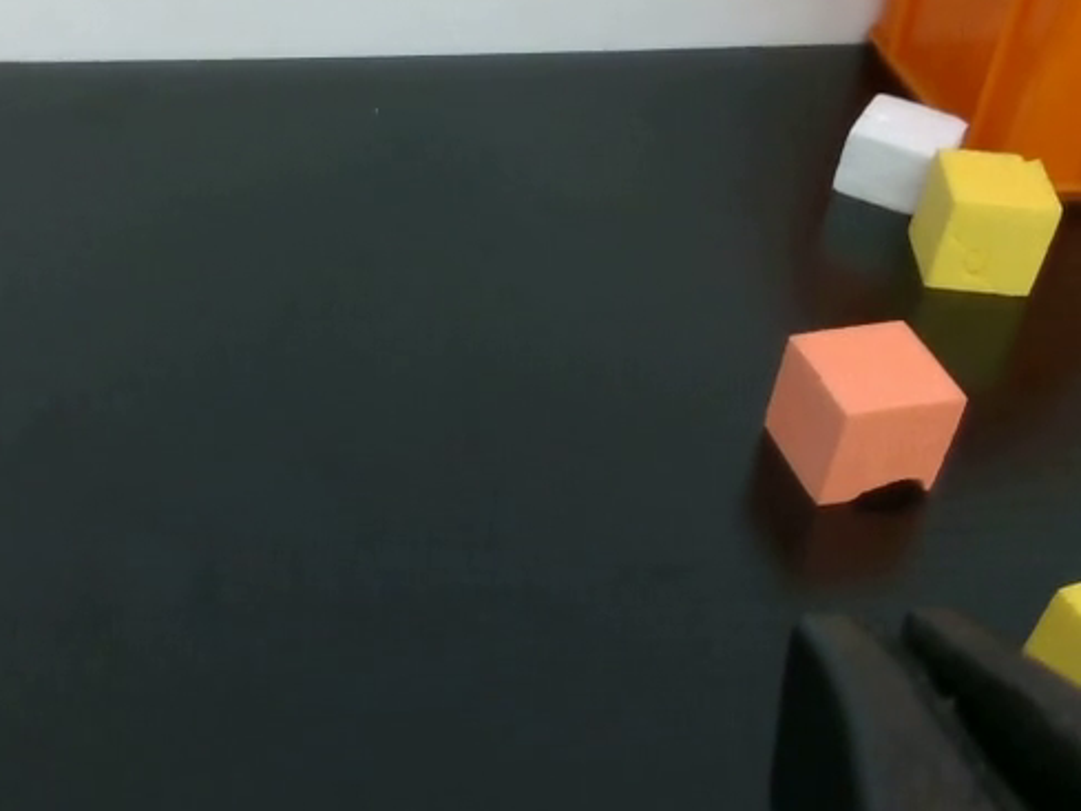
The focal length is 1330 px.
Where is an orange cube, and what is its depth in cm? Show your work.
Location: (867, 409)
Opposite edges: (767, 427), (963, 394)
Span in the image = sqrt((963 - 767)^2 + (427 - 394)^2) = 199 px
Real span ≈ 5.7 cm
Distance from the camera = focal length * real span / span in the image = 1330 * 5.7 / 199 = 38.1 cm
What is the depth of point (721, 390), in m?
0.430
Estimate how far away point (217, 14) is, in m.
0.589
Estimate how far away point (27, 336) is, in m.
0.445
